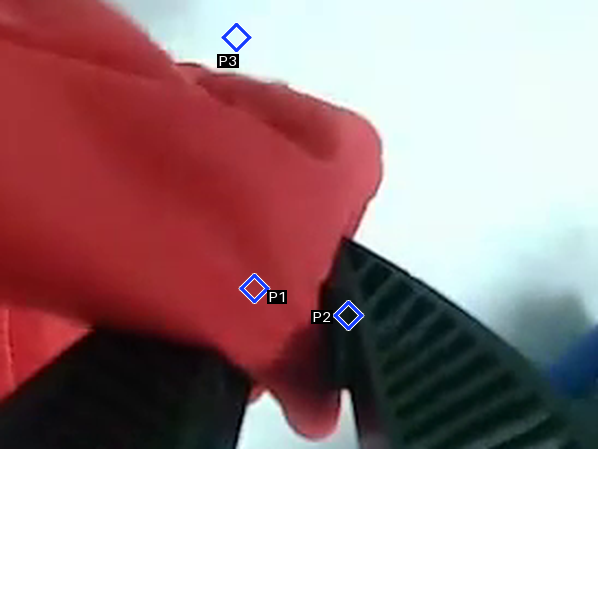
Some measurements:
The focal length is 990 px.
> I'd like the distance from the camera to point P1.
Approx. 12.3 centimeters.
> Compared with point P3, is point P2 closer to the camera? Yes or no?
Yes.
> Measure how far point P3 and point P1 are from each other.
Approx. 12.6 centimeters.
